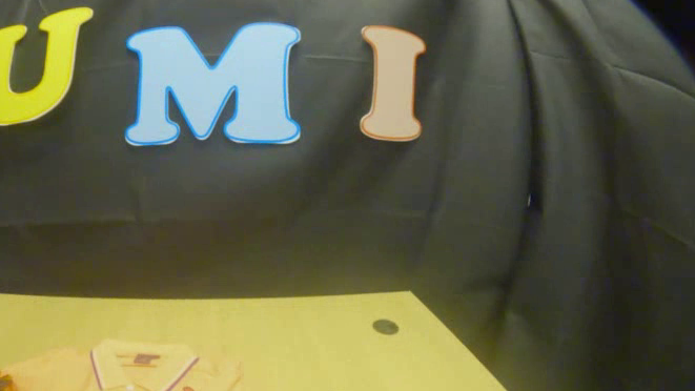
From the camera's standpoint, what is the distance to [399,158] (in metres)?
0.738

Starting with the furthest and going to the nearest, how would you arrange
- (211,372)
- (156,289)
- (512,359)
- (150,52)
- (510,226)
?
(510,226) → (512,359) → (156,289) → (150,52) → (211,372)

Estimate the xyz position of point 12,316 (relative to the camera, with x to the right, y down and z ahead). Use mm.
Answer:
(-630, 236, 358)

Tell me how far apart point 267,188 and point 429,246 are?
1.317 feet

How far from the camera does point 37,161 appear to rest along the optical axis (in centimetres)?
47.2

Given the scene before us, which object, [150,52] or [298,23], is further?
[298,23]

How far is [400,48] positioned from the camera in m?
0.694

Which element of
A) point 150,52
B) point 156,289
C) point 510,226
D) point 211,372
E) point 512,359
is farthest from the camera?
point 510,226

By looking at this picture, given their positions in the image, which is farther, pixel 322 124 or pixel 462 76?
pixel 462 76

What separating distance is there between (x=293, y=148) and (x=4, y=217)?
2.195 feet

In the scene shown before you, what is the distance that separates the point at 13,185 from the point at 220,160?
474 millimetres

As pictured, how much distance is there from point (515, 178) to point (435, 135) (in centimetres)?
26.1

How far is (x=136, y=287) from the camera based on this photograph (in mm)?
580

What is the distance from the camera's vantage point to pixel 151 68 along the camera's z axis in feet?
1.796

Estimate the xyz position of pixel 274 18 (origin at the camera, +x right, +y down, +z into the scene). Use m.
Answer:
(-0.112, -0.434, 0.614)

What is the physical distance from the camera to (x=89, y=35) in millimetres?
483

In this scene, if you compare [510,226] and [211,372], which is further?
[510,226]

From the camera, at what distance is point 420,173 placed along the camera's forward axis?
75.9 centimetres

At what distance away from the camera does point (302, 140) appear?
668 mm

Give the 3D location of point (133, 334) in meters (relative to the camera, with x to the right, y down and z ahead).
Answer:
(-0.355, 0.262, 0.435)

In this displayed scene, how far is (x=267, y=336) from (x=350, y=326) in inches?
6.51

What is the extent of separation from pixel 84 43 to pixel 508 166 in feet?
3.328

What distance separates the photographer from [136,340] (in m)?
0.425
